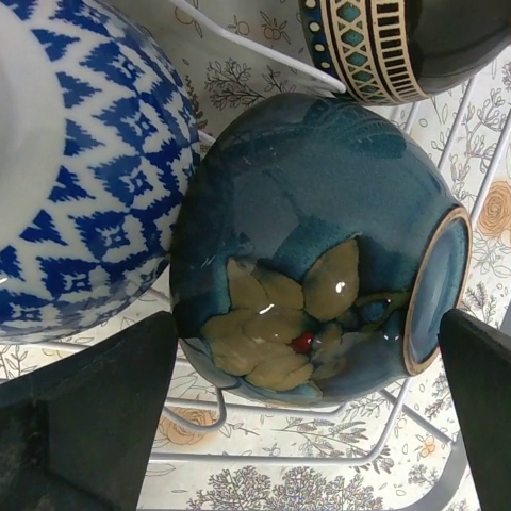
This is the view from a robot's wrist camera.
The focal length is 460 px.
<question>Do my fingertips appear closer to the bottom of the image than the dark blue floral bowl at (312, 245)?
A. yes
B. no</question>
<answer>A. yes</answer>
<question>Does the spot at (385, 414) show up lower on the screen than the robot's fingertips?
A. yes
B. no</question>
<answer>A. yes</answer>
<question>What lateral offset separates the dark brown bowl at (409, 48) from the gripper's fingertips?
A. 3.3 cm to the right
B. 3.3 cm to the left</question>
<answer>A. 3.3 cm to the right</answer>
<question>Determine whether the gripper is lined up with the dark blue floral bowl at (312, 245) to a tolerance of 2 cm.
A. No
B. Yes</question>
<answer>A. No</answer>
